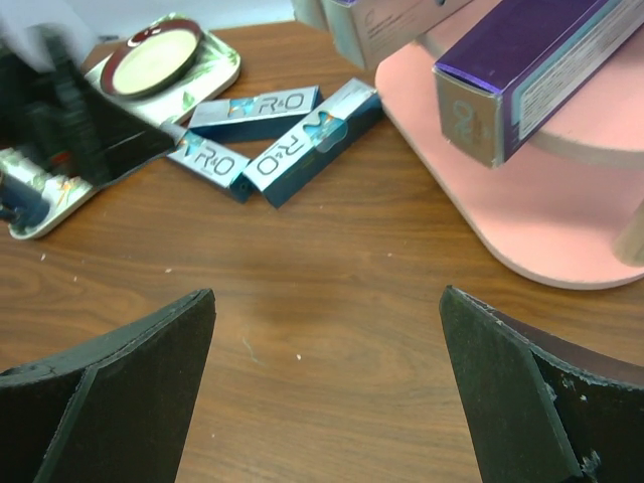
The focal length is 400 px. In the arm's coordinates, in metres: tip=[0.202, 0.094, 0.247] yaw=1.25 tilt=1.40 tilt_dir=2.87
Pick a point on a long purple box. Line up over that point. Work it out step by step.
Long purple box: at (528, 55)
Going straight down, the gripper lands at: (407, 396)
Gap right in the image ≈ 0.094 m
Gap up in the image ≈ 0.101 m
Image right, in the arm's axes = (cos(yaw), sin(yaw)) = (cos(1.25), sin(1.25)) = (0.315, 0.949)
Image up, in the arm's axes = (-sin(yaw), cos(yaw)) = (-0.949, 0.315)
Move = gap right * image right + gap up * image up = 0.094 * (0.315, 0.949) + 0.101 * (-0.949, 0.315) = (-0.066, 0.121) m
New position = tip + move = (0.202, 0.094) + (-0.066, 0.121) = (0.136, 0.215) m
Length of the move = sqrt((-0.066)^2 + 0.121^2) = 0.138 m
Lined up before the move (within 0.02 m)? 0.138 >= 0.02, so no
